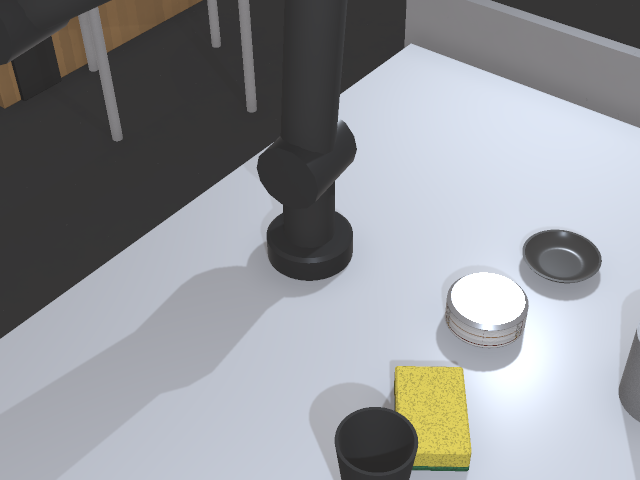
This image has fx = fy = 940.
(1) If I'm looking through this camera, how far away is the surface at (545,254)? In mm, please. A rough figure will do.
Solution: 1073 millimeters
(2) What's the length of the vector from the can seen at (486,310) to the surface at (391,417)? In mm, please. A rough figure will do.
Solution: 220 millimeters
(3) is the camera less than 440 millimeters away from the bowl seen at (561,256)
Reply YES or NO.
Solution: NO
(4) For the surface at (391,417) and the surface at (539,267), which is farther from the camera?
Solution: The surface at (539,267)
